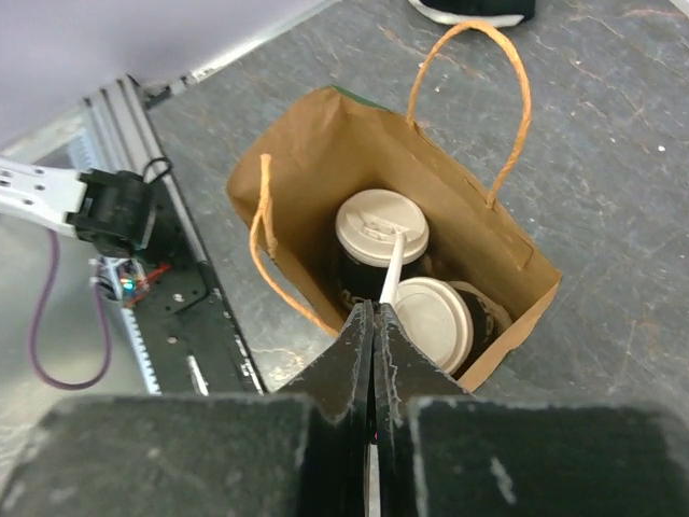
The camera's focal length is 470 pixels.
Q: What's the camera's distance to the spot at pixel x=644, y=26? Use a full sentence.
A: Relative to the camera, the spot at pixel x=644, y=26 sits at a depth of 58.3 centimetres.
Q: Quick one: the spot at pixel x=29, y=193 or the spot at pixel x=220, y=343, which is farther out from the camera? Use a full sentence.
A: Given the spot at pixel x=220, y=343 and the spot at pixel x=29, y=193, the farther one from the lens is the spot at pixel x=220, y=343.
Q: distance from camera to the spot at pixel x=11, y=456? Use a full sentence.
A: The distance between the lens and the spot at pixel x=11, y=456 is 60.4 centimetres.
Q: Of the spot at pixel x=630, y=339 and the spot at pixel x=284, y=195, which one is farther from the camera? Use a full sentence.
A: Checking the spot at pixel x=284, y=195 against the spot at pixel x=630, y=339, the farther from the camera turns out to be the spot at pixel x=630, y=339.
